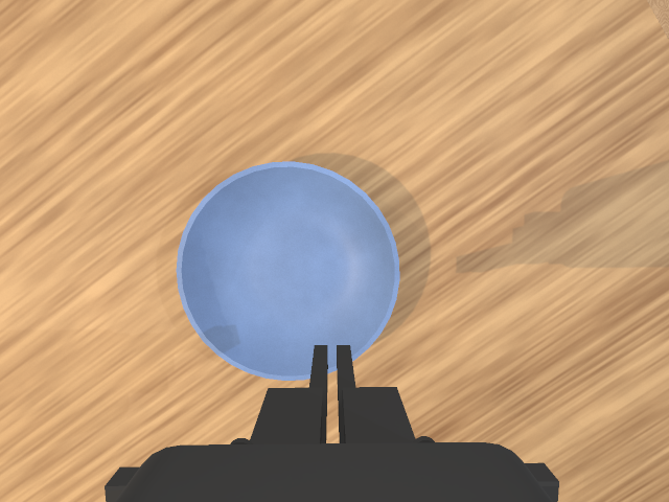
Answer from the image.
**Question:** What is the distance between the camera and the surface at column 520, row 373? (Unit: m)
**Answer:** about 0.255 meters

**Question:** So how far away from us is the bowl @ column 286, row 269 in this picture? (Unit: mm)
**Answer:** about 239 millimeters

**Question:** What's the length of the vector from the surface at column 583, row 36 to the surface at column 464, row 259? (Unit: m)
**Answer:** about 0.156 meters

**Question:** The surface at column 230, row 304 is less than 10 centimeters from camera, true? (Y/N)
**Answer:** N

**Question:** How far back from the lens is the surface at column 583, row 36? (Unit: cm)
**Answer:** about 22.6 centimeters

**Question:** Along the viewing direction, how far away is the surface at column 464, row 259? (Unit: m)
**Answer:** about 0.244 meters

